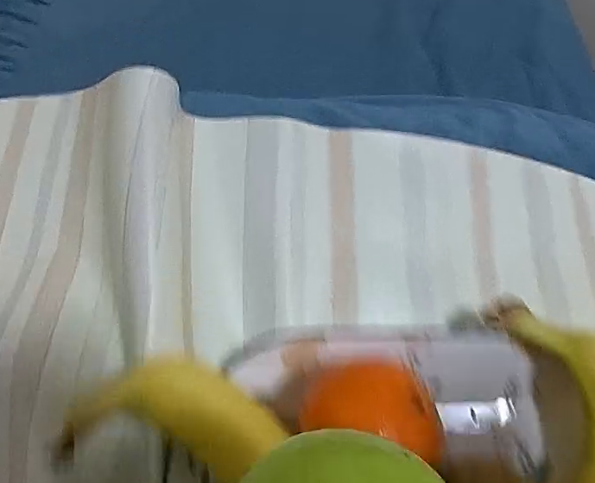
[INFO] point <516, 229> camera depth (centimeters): 29
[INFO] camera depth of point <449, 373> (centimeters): 24
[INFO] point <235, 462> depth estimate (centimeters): 19
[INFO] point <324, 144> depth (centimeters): 28
